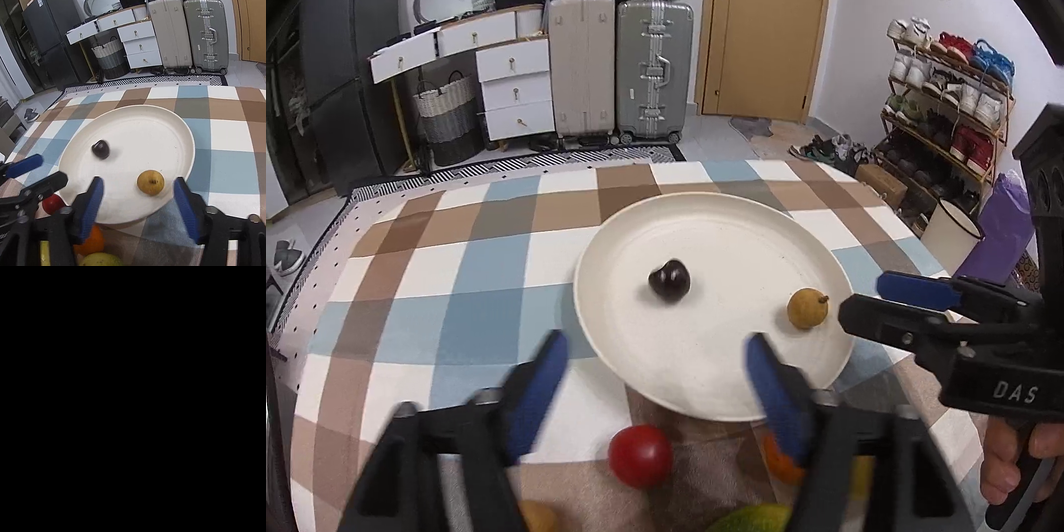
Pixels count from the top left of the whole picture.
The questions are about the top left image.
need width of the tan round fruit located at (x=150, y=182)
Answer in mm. About 30 mm across.
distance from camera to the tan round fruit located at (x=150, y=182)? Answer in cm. Estimated at 16.3 cm.
